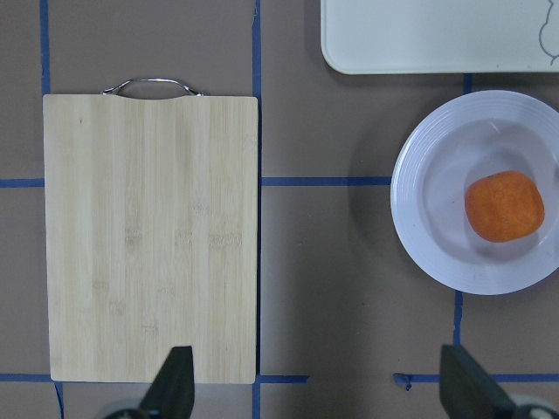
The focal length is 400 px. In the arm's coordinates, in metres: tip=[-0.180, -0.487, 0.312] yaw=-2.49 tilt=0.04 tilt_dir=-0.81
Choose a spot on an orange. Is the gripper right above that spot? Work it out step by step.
Orange: pixel (505, 211)
Where the gripper would land: (293, 241)
Error right in the picture ≈ 0.208 m
Error up in the picture ≈ 0.037 m
Picture right, in the arm's axes = (cos(yaw), sin(yaw)) = (cos(-2.49), sin(-2.49)) = (-0.795, -0.606)
Picture up, in the arm's axes = (-sin(yaw), cos(yaw)) = (0.606, -0.795)
Move = error right · picture right + error up · picture up = 0.208 · (-0.795, -0.606) + 0.037 · (0.606, -0.795) = (-0.143, -0.155) m
New position = tip + move = (-0.180, -0.487) + (-0.143, -0.155) = (-0.323, -0.642) m
Distance to move = √((-0.143)² + (-0.155)²) = 0.211 m
Lined up (within 0.02 m)? 0.211 ≥ 0.02, so no
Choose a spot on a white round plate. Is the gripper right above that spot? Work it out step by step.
White round plate: pixel (482, 134)
Where the gripper would land: (293, 241)
Error right in the picture ≈ 0.209 m
Error up in the picture ≈ 0.119 m
Picture right, in the arm's axes = (cos(yaw), sin(yaw)) = (cos(-2.49), sin(-2.49)) = (-0.795, -0.606)
Picture up, in the arm's axes = (-sin(yaw), cos(yaw)) = (0.606, -0.795)
Move = error right · picture right + error up · picture up = 0.209 · (-0.795, -0.606) + 0.119 · (0.606, -0.795) = (-0.094, -0.221) m
New position = tip + move = (-0.180, -0.487) + (-0.094, -0.221) = (-0.274, -0.708) m
Distance to move = √((-0.094)² + (-0.221)²) = 0.240 m
Lined up (within 0.02 m)? 0.240 ≥ 0.02, so no
